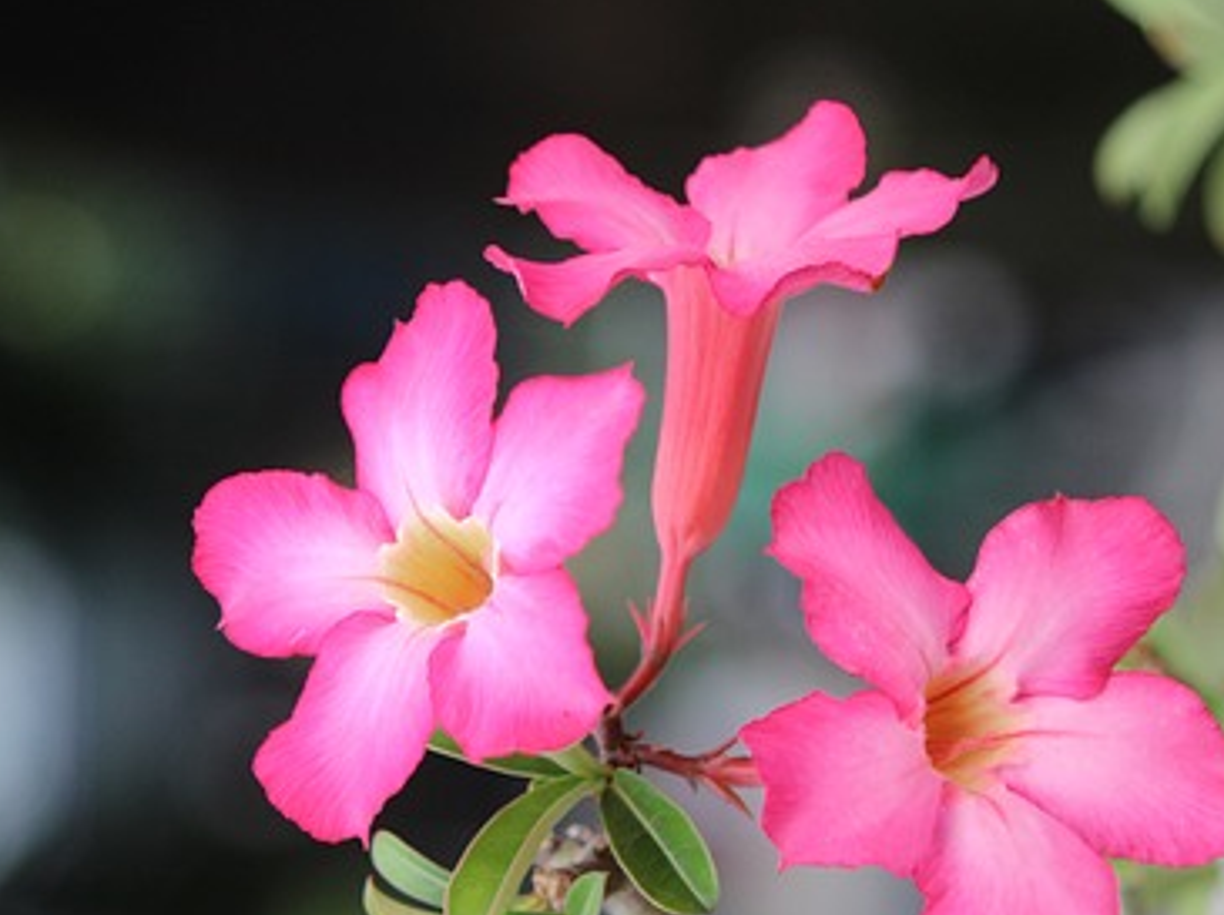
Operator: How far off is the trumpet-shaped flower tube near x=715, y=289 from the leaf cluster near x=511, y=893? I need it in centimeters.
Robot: 7 centimeters
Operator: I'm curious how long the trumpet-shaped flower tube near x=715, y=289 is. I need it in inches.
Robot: 3 inches
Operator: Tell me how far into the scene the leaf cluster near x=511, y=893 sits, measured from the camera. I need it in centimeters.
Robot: 47 centimeters
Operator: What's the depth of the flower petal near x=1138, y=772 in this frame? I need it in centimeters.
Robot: 46 centimeters
